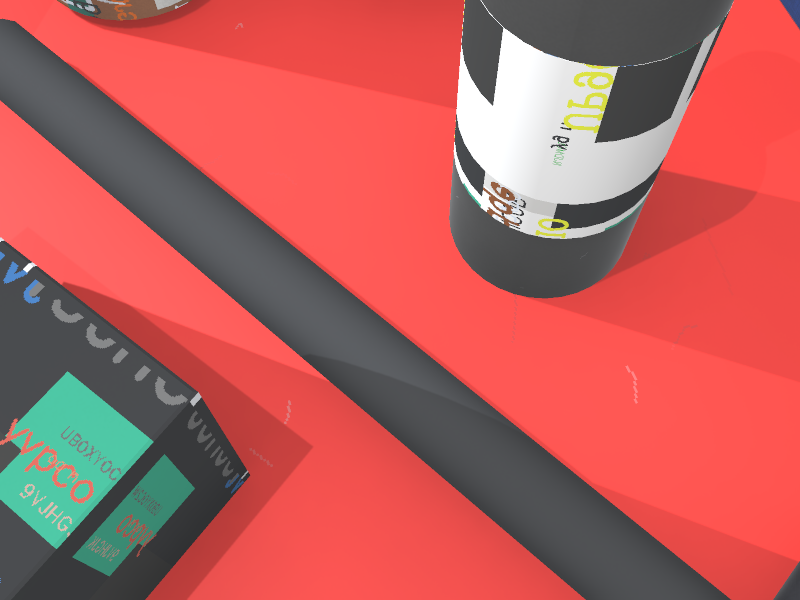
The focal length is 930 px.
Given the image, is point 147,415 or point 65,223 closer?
point 147,415

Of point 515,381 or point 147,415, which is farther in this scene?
point 515,381

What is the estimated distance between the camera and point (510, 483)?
0.249 m

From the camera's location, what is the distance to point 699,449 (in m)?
0.278

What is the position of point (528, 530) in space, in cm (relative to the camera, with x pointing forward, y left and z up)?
(24.8, -3.4, -6.1)

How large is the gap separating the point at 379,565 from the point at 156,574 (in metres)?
0.062

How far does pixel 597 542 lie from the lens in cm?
24.2

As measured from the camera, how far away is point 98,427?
204 mm

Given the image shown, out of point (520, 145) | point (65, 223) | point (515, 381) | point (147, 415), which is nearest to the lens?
point (147, 415)

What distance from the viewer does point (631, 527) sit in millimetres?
246

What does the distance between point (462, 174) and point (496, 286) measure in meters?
0.048

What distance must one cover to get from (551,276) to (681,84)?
87 mm

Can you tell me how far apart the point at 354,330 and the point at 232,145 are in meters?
0.097

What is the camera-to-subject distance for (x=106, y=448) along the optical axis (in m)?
0.202

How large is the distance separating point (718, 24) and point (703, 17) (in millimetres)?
12

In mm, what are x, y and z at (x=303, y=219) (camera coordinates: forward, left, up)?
(313, 32, 27)

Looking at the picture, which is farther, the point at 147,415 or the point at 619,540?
the point at 619,540

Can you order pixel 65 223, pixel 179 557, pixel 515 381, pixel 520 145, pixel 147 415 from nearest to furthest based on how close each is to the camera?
pixel 147 415 → pixel 520 145 → pixel 179 557 → pixel 515 381 → pixel 65 223

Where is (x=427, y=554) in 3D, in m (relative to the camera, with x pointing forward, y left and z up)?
(0.266, -0.008, -0.073)

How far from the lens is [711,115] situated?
12.94 inches

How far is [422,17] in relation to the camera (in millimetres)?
349

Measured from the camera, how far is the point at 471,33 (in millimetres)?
217

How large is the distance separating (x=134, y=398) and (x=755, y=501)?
179mm
